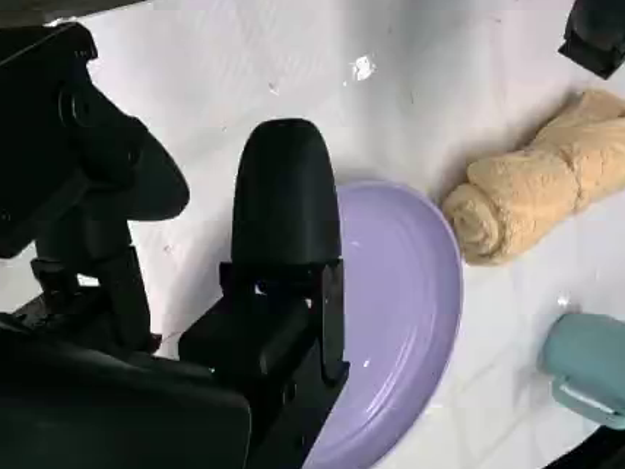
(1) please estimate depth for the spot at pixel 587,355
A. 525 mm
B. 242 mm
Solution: A.
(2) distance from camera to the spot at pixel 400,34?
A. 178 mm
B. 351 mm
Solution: B.
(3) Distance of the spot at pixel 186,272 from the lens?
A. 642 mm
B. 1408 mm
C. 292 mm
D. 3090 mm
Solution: C.
